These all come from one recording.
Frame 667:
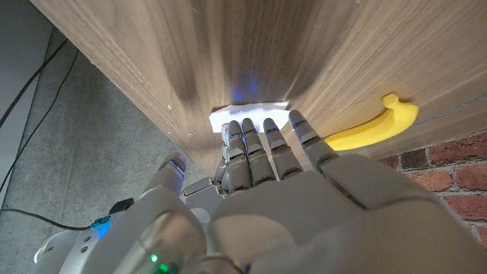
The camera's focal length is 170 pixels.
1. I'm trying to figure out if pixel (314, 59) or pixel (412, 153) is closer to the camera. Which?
Pixel (314, 59)
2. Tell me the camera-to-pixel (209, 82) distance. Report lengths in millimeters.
170 millimetres
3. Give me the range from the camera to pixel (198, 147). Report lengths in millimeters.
355 millimetres
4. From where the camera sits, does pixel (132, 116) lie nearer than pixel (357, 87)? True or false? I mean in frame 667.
False
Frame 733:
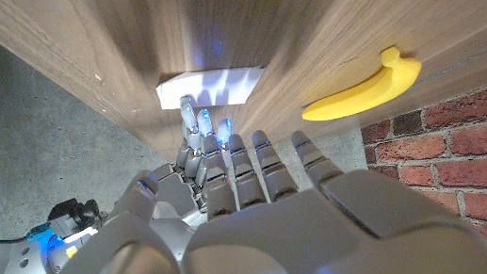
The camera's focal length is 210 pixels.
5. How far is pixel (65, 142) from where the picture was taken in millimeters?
757 millimetres
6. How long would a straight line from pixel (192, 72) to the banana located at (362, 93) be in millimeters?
229 millimetres
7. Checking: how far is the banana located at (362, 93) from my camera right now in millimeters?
300 millimetres
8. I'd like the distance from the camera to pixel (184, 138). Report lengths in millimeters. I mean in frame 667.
301 millimetres
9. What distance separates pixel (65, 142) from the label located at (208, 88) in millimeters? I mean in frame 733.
850 millimetres
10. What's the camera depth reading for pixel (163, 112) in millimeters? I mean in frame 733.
274 millimetres
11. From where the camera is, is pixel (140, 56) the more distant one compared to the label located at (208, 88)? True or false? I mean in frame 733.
False
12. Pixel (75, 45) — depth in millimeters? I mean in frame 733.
129 millimetres
